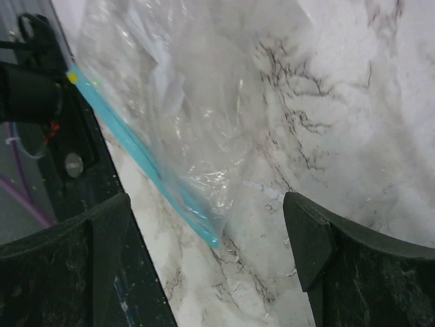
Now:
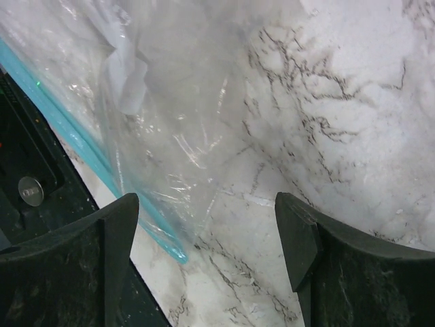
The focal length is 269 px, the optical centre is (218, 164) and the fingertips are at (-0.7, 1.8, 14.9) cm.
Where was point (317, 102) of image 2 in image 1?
[297, 98]
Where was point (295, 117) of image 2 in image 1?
[279, 110]
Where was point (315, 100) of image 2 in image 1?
[295, 96]
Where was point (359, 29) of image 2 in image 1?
[332, 38]
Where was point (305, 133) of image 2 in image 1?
[287, 125]
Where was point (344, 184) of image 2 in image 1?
[319, 171]
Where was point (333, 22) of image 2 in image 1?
[312, 32]
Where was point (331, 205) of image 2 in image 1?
[307, 190]
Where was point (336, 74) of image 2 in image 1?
[314, 75]
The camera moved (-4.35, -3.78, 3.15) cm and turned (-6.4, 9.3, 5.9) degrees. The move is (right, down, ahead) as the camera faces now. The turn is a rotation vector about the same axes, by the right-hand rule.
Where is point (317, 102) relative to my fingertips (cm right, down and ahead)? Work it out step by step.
Same point in image 1: (297, 98)
Lens distortion: small
Without the rotation = (297, 98) rotated by (6.4, -9.3, -5.9) degrees = (245, 62)
Shift in x = 245 - 317 = -72 px
Pixels from centre = 245 - 218 = 27 px
Depth = (focal length · move right - pixels from centre · move ahead) / shift = (269 · (-4.35) - 27 · 3.15) / (-72) = (-1170.15 - 85.05) / (-72) = -1255.2 / (-72) = 17.4 cm
Right of the camera = (x - centre x) · depth / focal length = (317 - 218) · 17.4 / 269 = 6.4 cm
Down from the camera = (y - centre y) · depth / focal length = (102 - 164) · 17.4 / 269 = -4.0 cm
From the fingertips = (right, down, depth) - fingertips = (6.4, -4.0, 17.4) - (-0.7, 1.8, 14.9) = (7.1, -5.8, 2.5) cm
Between the fingers? no
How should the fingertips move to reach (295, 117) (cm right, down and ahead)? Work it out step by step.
Same point in image 1: (279, 110)
Lens distortion: small
Without the rotation = (279, 110) rotated by (6.4, -9.3, -5.9) degrees = (228, 76)
Shift in x = 228 - 295 = -67 px
Pixels from centre = 228 - 218 = 10 px
Depth = (focal length · move right - pixels from centre · move ahead) / shift = (269 · (-4.35) - 10 · 3.15) / (-67) = (-1170.15 - 31.5) / (-67) = -1201.65 / (-67) = 17.9 cm
Right of the camera = (x - centre x) · depth / focal length = (295 - 218) · 17.9 / 269 = 5.1 cm
Down from the camera = (y - centre y) · depth / focal length = (117 - 164) · 17.9 / 269 = -3.1 cm
From the fingertips = (right, down, depth) - fingertips = (5.1, -3.1, 17.9) - (-0.7, 1.8, 14.9) = (5.8, -4.9, 3.0) cm
Between the fingers? no
